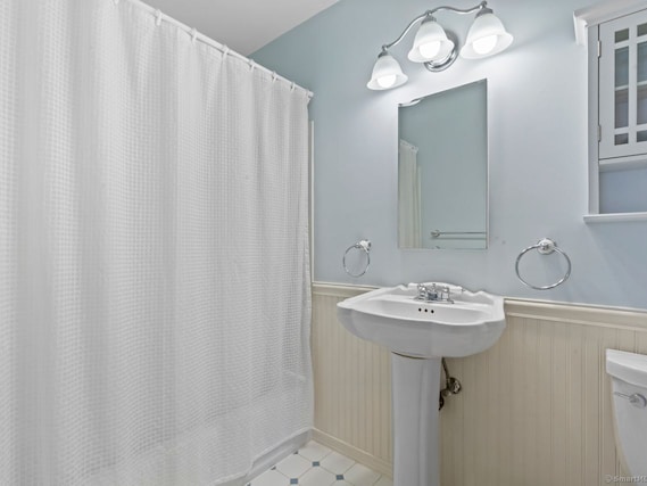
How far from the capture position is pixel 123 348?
1.09m

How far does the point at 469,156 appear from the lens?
1274 millimetres

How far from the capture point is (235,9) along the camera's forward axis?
5.71 feet

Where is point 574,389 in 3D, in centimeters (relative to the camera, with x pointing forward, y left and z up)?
(103, -83, -48)

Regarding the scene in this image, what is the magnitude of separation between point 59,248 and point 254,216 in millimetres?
697

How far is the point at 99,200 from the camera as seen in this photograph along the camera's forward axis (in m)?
1.03

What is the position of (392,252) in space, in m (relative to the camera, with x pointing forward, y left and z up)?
(1.47, -0.32, -0.04)

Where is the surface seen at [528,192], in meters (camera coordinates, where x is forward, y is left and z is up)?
(1.13, -0.73, 0.18)

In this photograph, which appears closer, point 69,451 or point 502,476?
point 69,451

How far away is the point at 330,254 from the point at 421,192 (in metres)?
0.56

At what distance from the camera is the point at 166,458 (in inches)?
46.9

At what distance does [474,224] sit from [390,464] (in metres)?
1.13

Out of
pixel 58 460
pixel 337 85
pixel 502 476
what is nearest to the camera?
pixel 58 460

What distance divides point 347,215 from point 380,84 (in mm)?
610

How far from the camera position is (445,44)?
4.03 feet

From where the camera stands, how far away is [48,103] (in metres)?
0.94

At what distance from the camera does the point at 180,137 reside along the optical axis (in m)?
1.23

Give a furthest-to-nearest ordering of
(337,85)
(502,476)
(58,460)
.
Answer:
(337,85), (502,476), (58,460)

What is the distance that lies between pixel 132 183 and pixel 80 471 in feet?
2.92

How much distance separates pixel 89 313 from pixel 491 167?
4.79 feet

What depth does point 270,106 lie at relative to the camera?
1.56m

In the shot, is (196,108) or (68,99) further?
(196,108)

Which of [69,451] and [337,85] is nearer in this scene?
[69,451]
